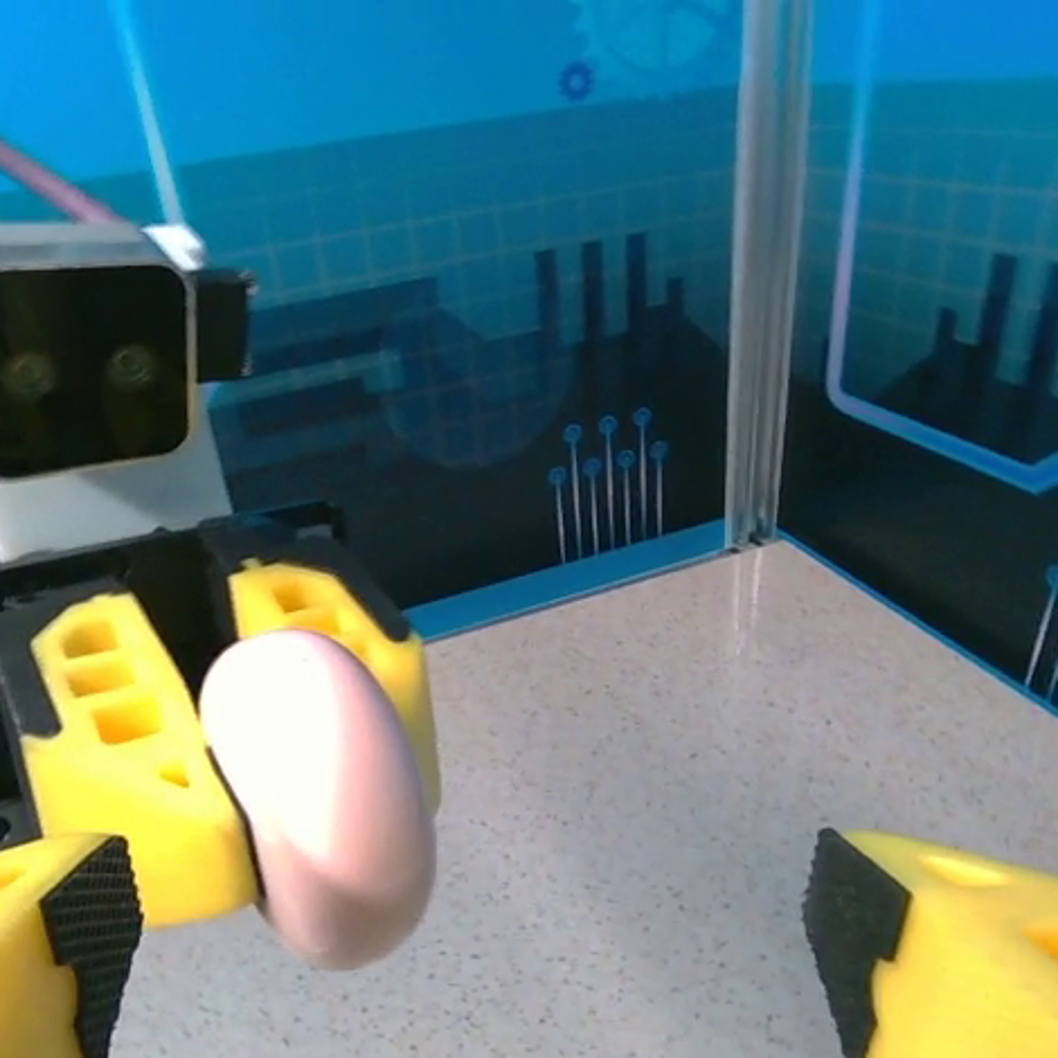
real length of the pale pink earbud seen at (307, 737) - 4.8 cm
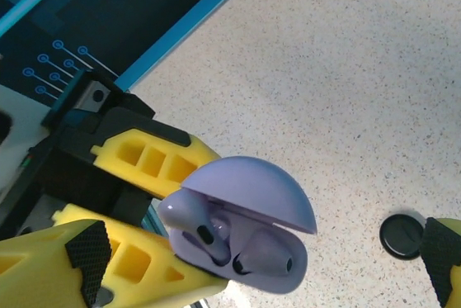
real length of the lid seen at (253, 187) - 3.9 cm
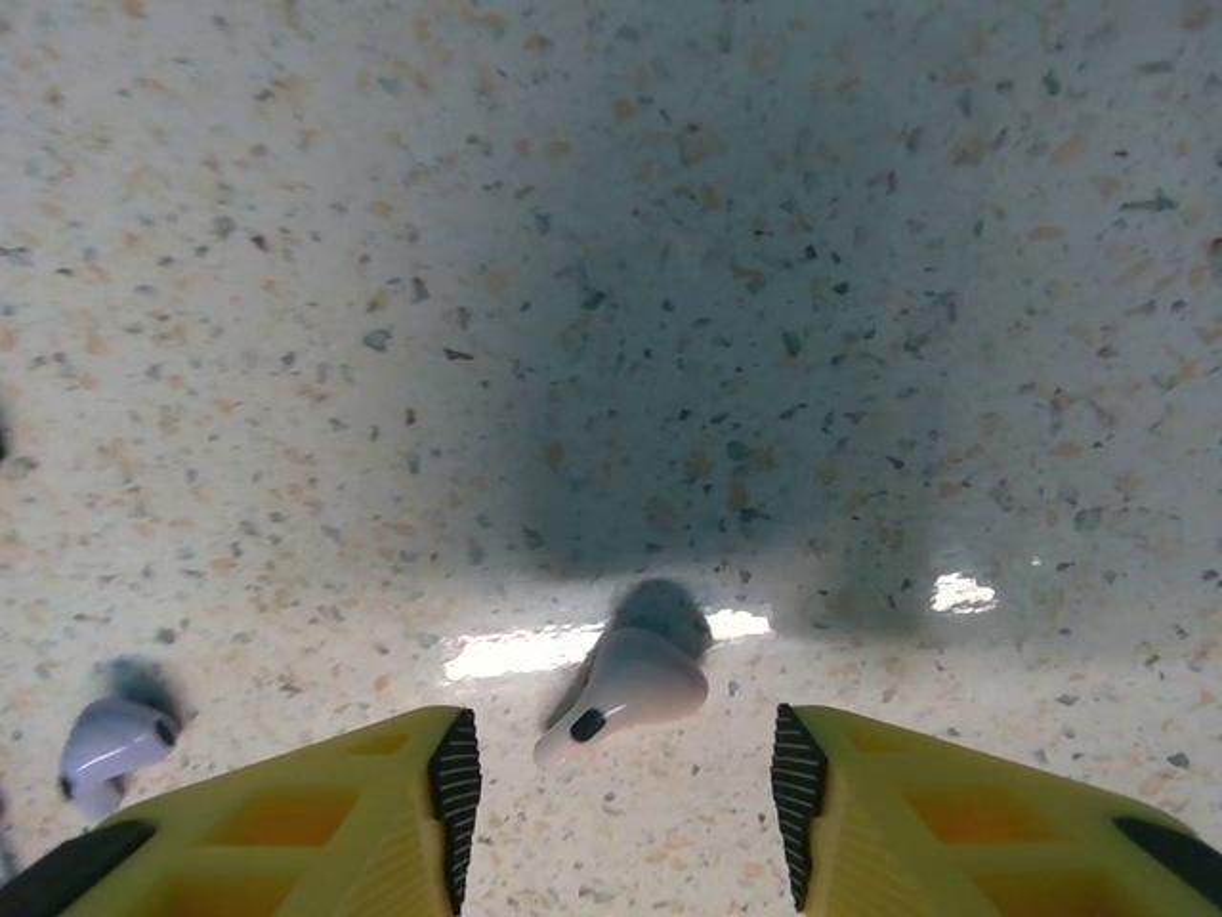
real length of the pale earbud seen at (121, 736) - 2.0 cm
